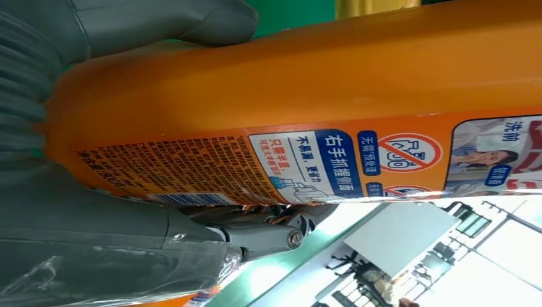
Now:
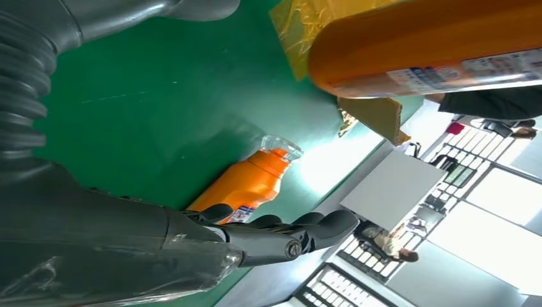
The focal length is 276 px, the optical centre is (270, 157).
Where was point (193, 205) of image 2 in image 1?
hidden
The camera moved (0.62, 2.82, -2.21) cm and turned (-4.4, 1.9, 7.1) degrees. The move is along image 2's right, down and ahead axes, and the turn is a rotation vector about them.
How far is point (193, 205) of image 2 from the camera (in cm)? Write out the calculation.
In image 1: hidden, so can't triangulate
Depth ≈ 32.2 cm
